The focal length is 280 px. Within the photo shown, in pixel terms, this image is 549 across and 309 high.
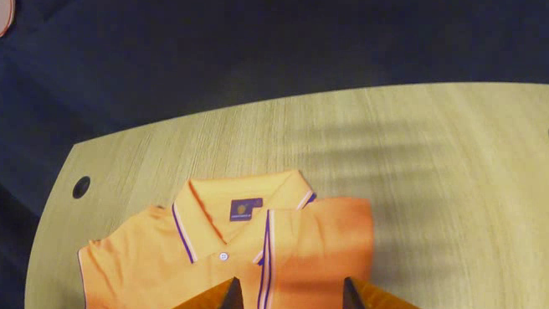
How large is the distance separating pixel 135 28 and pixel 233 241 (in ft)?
1.035

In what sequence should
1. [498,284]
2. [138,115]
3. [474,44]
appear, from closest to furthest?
[498,284] → [474,44] → [138,115]

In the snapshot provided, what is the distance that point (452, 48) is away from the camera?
0.268 meters

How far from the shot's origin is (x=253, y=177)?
0.305 meters

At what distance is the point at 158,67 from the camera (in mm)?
340

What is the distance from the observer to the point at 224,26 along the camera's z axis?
11.04 inches

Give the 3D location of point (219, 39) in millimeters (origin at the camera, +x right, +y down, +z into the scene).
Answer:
(-68, -161, 300)

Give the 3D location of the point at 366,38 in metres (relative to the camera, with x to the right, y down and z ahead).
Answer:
(0.108, -0.161, 0.284)

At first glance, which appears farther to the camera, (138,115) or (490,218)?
(138,115)

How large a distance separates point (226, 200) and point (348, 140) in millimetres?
167

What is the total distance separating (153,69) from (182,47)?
67mm

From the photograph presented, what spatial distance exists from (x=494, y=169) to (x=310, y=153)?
0.752ft

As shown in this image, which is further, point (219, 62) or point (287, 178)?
point (219, 62)

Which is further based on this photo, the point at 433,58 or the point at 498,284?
the point at 433,58

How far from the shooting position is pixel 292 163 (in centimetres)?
31.8

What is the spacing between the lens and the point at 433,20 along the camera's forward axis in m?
0.237

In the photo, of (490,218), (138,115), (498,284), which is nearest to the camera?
(498,284)

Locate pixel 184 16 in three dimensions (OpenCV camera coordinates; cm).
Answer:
(-10.6, -18.5, 26.3)

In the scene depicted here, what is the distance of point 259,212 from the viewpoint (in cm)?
27.0

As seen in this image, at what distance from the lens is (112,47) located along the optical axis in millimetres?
297

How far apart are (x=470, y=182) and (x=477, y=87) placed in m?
0.207

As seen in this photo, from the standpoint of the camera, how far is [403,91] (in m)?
0.352

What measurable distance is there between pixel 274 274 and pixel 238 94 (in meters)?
0.291
